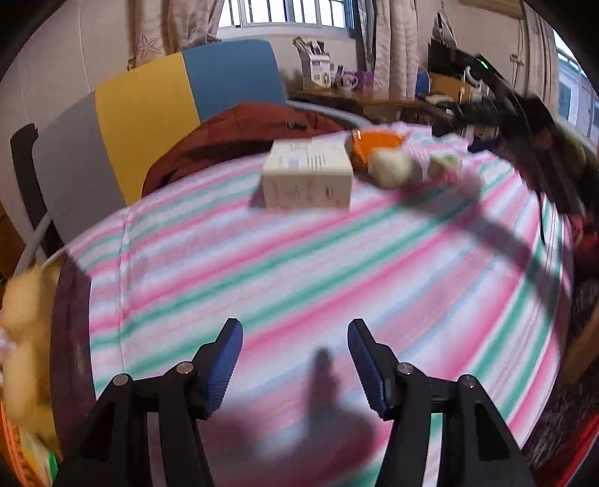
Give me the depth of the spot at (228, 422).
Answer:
114 mm.
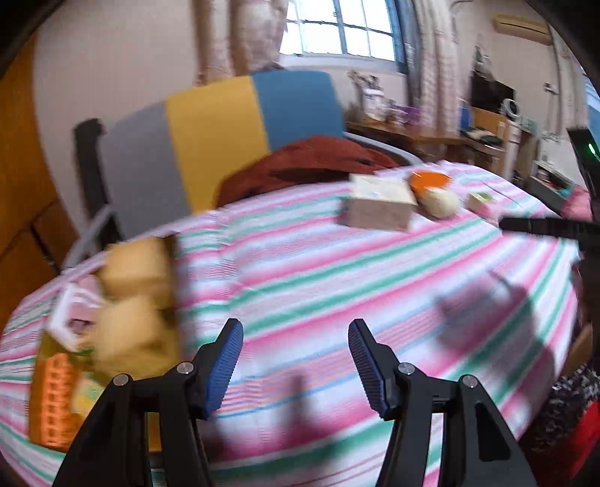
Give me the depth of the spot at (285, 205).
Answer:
421 mm.
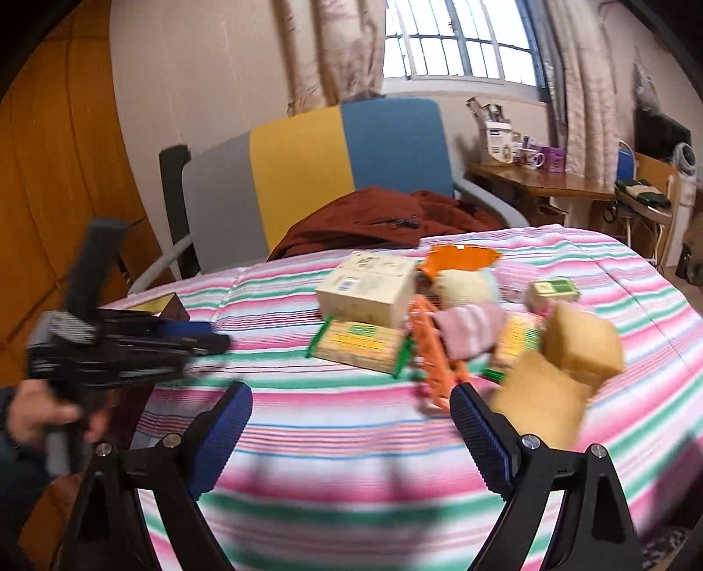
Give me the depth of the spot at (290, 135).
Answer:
860 mm.
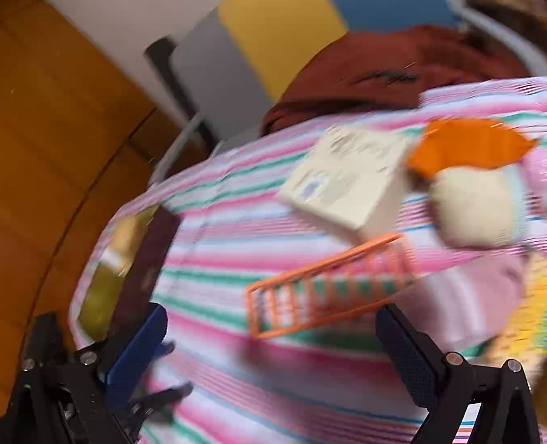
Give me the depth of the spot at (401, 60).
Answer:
246 mm.
